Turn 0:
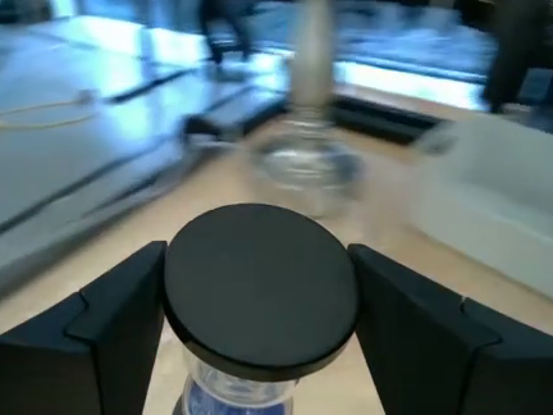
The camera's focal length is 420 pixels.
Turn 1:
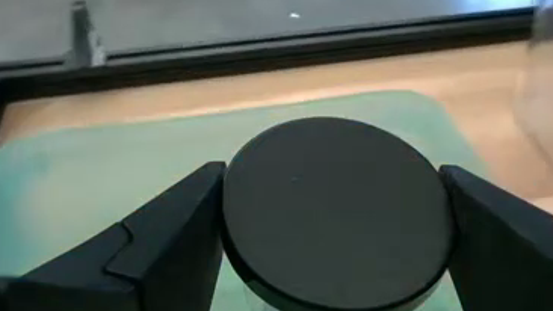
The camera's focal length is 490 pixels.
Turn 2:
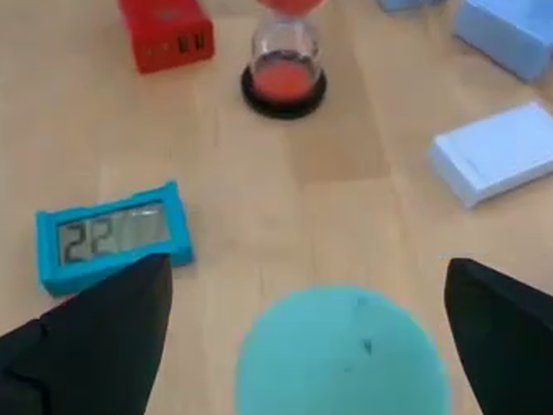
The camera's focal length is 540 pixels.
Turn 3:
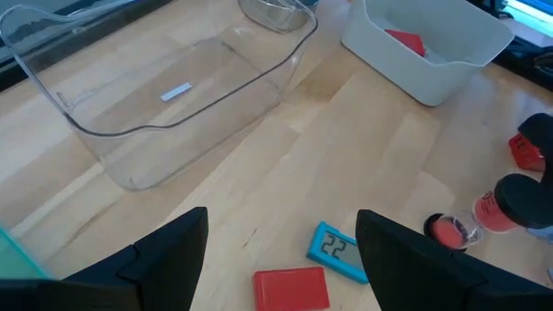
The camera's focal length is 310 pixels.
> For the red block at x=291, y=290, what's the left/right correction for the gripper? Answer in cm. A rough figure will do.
right by 2cm
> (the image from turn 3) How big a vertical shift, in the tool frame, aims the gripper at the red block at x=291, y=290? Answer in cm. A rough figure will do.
down by 13cm
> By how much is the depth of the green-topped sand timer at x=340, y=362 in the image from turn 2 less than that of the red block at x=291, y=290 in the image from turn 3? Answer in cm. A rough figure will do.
15cm
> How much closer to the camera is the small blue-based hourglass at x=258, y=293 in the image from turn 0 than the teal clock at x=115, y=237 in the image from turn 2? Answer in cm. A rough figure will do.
14cm
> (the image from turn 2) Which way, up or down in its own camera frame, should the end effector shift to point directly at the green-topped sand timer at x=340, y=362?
down
